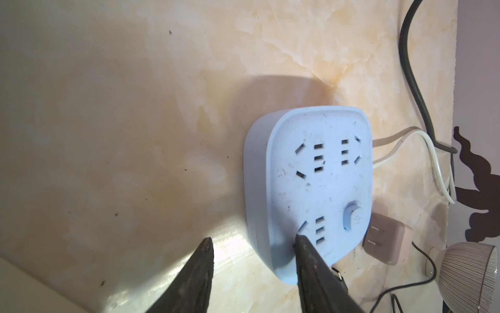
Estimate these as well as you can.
Q: Relative to the hand, does the power strip at x=316, y=190 fall on the left or right?
A: right
Q: The power strip at x=316, y=190 - up or down from the gripper's centerline in the wrist image?
A: up
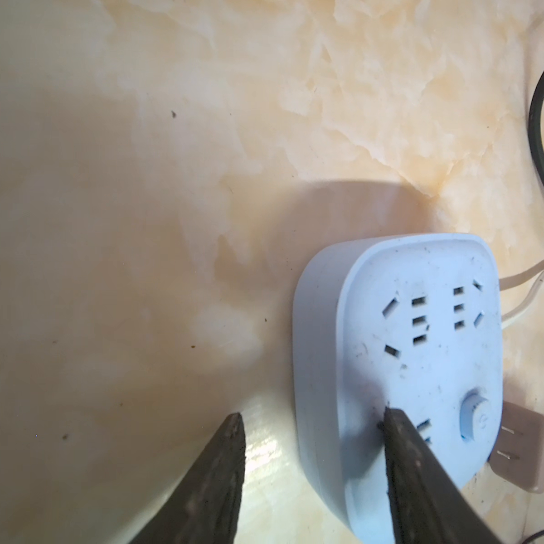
Q: Relative to the hand, does the pale-blue power strip at x=412, y=329 fall on the left or right?
A: right
Q: The pale-blue power strip at x=412, y=329 - up or down from the gripper's centerline in the wrist image?
A: up
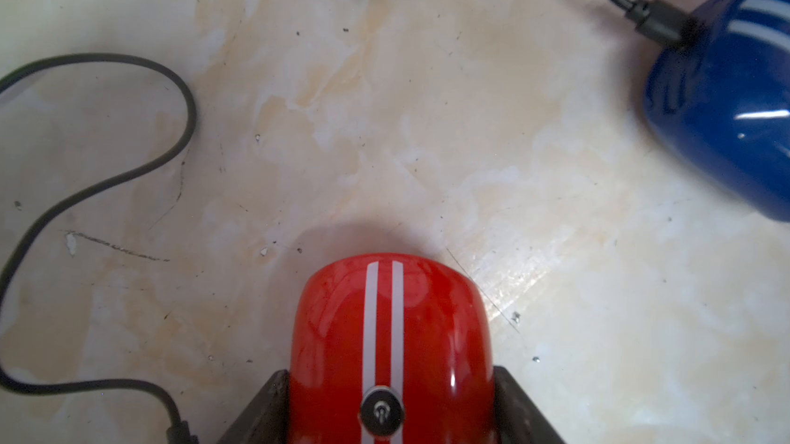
Q: The red shaver at x=421, y=314 - up or down from the gripper's centerline in the wrist image?
A: up
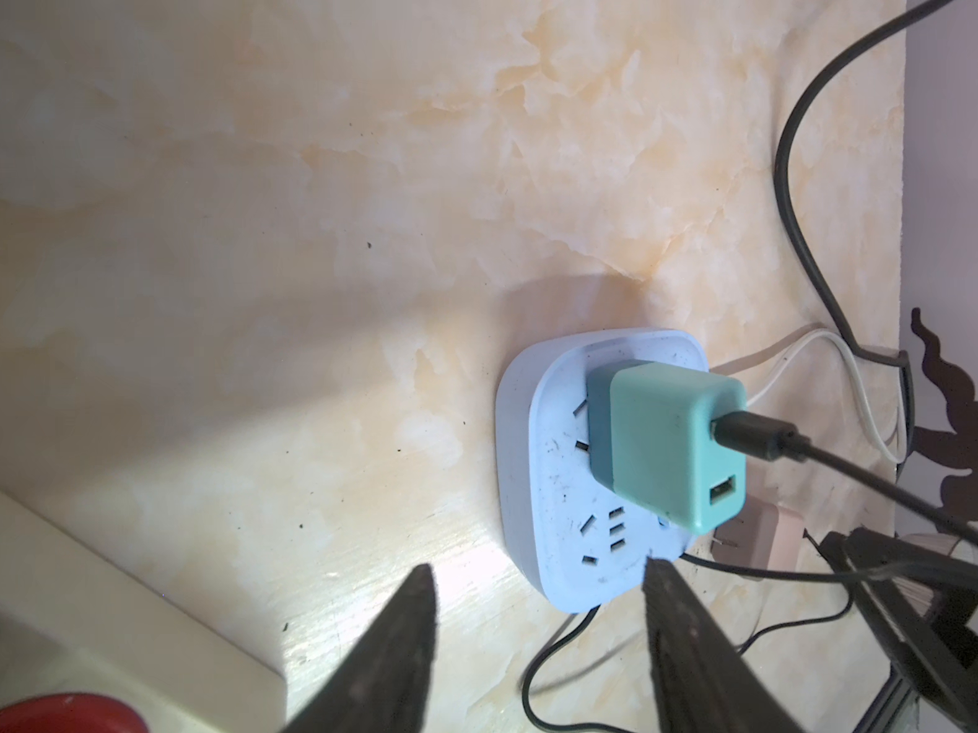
Q: The teal adapter at x=664, y=445 - up or down from the gripper's centerline in the wrist image?
A: up
